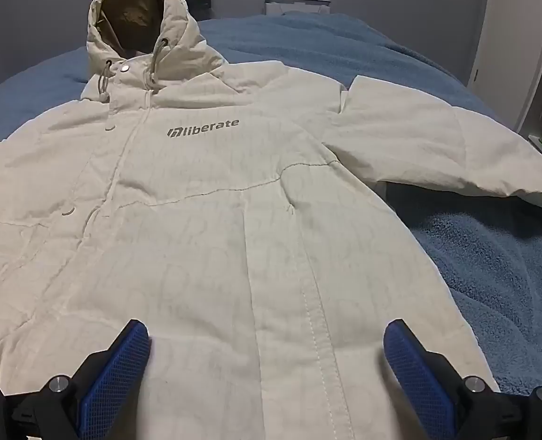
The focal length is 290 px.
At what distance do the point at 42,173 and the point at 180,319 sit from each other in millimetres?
312

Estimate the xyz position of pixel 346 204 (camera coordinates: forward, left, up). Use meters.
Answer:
(0.202, -0.054, 0.011)

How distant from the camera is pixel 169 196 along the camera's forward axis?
0.776 ft

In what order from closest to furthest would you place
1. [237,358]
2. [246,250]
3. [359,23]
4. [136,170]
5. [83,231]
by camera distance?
[237,358], [246,250], [83,231], [136,170], [359,23]

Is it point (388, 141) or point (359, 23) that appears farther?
point (359, 23)

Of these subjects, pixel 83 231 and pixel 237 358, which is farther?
pixel 83 231

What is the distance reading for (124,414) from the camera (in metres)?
0.09

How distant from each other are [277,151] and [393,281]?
0.520 feet

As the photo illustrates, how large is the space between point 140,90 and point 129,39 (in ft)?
0.69

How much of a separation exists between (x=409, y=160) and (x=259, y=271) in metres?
0.16

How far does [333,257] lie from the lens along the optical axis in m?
0.16

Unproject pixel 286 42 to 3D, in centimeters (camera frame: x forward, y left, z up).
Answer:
(54.3, -3.5, 38.7)

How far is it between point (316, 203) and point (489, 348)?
0.533ft

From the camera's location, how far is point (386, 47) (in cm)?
49.7

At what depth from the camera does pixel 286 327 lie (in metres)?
0.13

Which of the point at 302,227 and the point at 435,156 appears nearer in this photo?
the point at 302,227

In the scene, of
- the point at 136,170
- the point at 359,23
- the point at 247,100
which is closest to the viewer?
the point at 136,170

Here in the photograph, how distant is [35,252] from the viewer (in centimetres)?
19.9

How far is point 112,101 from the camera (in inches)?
13.81

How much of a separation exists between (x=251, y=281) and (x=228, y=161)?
0.476ft

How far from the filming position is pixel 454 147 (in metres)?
0.24

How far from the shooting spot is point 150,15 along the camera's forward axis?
1.415 ft

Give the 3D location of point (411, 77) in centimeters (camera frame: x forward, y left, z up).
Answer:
(40.2, -23.1, 24.1)
